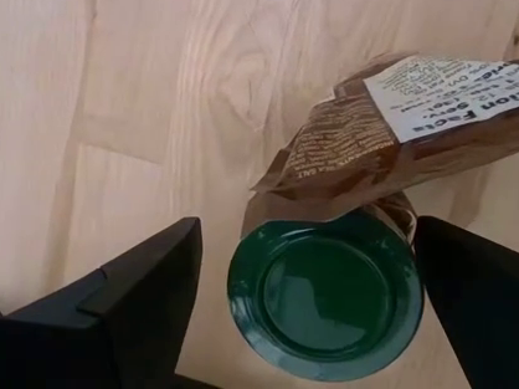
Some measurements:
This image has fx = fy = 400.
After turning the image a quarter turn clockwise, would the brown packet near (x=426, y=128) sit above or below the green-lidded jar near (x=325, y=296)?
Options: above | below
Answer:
below
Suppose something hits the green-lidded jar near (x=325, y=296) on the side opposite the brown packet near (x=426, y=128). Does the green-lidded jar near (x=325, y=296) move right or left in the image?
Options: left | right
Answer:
right
